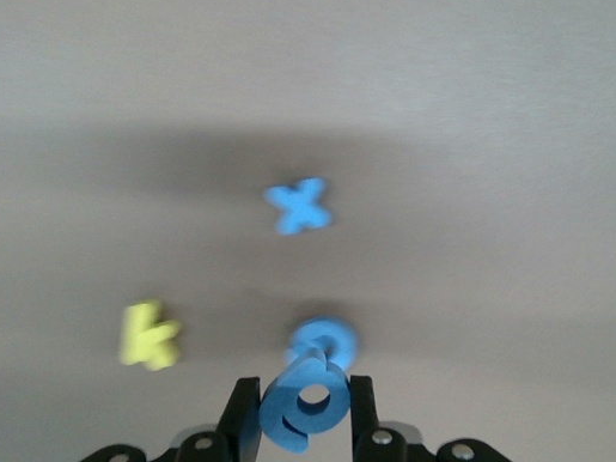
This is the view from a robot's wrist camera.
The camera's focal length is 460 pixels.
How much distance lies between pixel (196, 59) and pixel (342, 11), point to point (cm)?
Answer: About 7.0 cm.
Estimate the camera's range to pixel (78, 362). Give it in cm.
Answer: About 25.7 cm.
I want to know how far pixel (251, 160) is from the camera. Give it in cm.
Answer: About 22.5 cm.
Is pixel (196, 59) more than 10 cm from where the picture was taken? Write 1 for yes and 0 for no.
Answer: 1
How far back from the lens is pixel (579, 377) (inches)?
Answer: About 9.2 in.
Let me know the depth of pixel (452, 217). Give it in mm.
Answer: About 221 mm.
